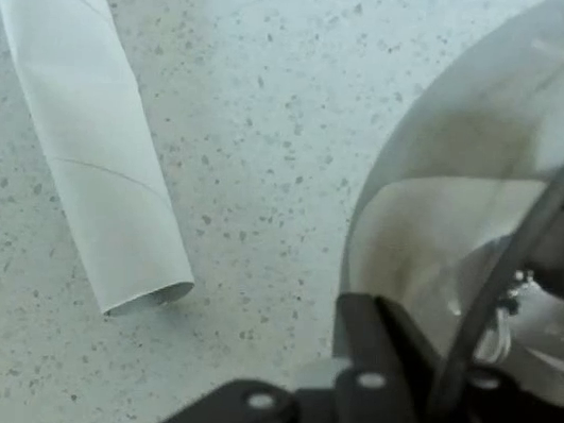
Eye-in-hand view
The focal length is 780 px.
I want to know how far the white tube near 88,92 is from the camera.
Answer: 33.5 cm
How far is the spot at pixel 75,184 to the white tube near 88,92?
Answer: 4.3 cm
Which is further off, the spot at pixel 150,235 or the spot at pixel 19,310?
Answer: The spot at pixel 19,310
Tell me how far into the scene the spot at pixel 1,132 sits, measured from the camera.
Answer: 38.3 cm
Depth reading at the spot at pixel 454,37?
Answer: 34.1 cm
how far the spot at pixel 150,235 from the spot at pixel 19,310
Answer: 9.6 cm
